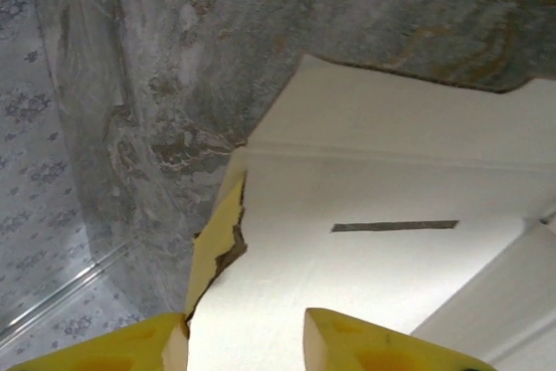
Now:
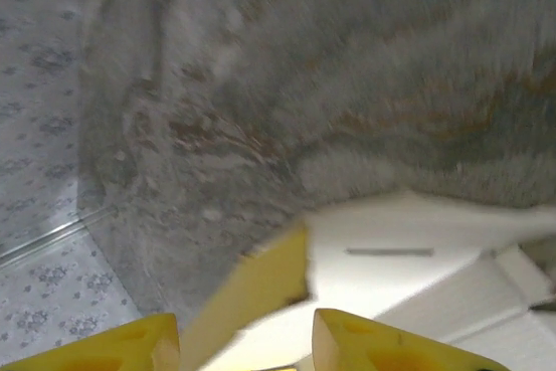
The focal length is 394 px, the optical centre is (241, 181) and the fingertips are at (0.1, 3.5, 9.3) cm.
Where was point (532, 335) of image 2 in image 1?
out of view
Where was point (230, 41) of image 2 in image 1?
[189, 41]
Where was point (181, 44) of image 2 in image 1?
[142, 58]
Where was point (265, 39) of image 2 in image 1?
[224, 28]
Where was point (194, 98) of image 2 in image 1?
[169, 113]
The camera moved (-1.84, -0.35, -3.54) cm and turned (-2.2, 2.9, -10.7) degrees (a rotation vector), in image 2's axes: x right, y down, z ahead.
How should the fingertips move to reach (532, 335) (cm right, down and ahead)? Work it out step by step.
In image 1: out of view, so can't triangulate
Depth ~ 18.4 cm
Right of the camera ~ 13.8 cm
Down from the camera ~ 7.3 cm
From the fingertips = (right, down, depth) - fingertips = (13.8, 7.3, 18.4) - (0.1, 3.5, 9.3) = (13.7, 3.8, 9.1) cm
Between the fingers? no
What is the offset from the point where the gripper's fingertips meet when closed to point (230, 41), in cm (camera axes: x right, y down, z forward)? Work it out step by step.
In image 1: (189, 41)
Lens distortion: small
Corrected for the turn = (189, 41) rotated by (2.2, -2.9, 10.7) degrees = (197, 14)
Parallax in x = 197 - 230 = -33 px
Pixels from centre = 197 - 241 = -44 px
Depth = (focal length * move right - pixels from centre * move ahead) / parallax = (394 * (-1.84) - (-44) * (-3.54)) / (-33) = (-724.96 - 155.76) / (-33) = -880.72 / (-33) = 26.7 cm
Right of the camera = (x - centre x) * depth / focal length = (230 - 241) * 26.7 / 394 = -0.7 cm
Down from the camera = (y - centre y) * depth / focal length = (41 - 181) * 26.7 / 394 = -9.5 cm
From the fingertips = (right, down, depth) - fingertips = (-0.7, -9.5, 26.7) - (0.1, 3.5, 9.3) = (-0.8, -13.0, 17.4) cm
Between the fingers? no
